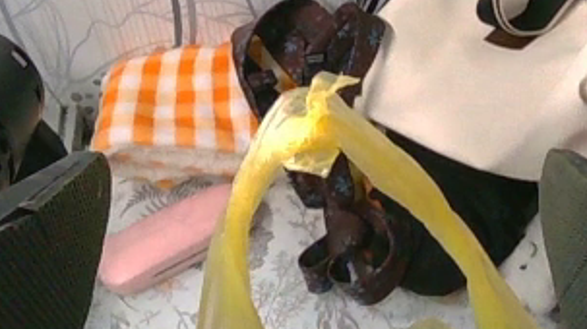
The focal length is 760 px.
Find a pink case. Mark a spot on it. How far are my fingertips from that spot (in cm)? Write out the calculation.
Where the fingertips would meet: pixel (322, 163), depth ~ 14.9 cm
Pink case: pixel (165, 235), depth ~ 72.8 cm
Ahead = object depth - fingertip depth = 72.8 - 14.9 = 57.9 cm
Right of the fingertips ~ -15.2 cm
Down from the fingertips ~ 14.1 cm
Straight-line distance = sqrt(ahead**2 + right**2 + down**2) = sqrt(57.9**2 + (-15.2)**2 + 14.1**2) = 61.5 cm
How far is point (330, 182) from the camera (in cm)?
72.0
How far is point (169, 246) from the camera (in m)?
0.721
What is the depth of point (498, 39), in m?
0.736
